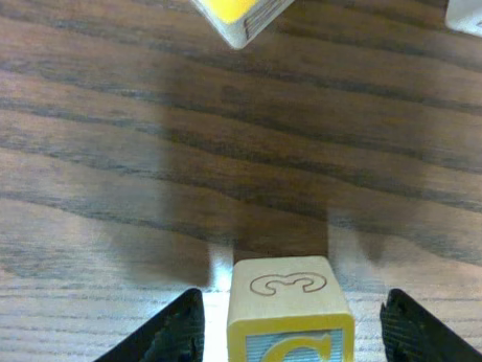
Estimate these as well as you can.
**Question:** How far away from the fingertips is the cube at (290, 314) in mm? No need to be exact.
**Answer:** Distance is 20 millimetres.

